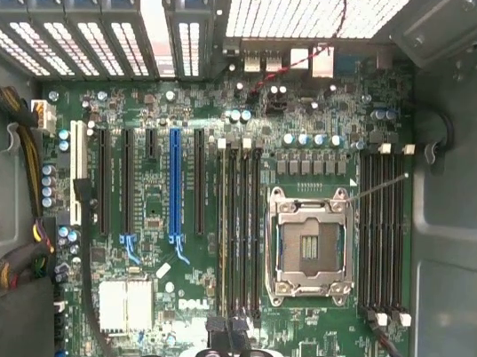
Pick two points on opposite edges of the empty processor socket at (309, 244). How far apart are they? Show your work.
True size ≈ 8.4 cm
Edges: (309, 199), (309, 296)
Apparent size = 296 - 199 = 97 px
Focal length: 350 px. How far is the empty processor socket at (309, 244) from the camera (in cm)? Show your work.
Depth = focal length · true size / apparent size = 350 · 8.4 / 97 = 30.3 cm
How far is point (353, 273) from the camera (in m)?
0.31
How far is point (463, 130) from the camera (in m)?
0.26
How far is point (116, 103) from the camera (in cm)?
30.4
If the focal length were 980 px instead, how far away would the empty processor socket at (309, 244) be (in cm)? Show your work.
Depth = focal length · true size / apparent size = 980 · 8.4 / 97 = 84.9 cm
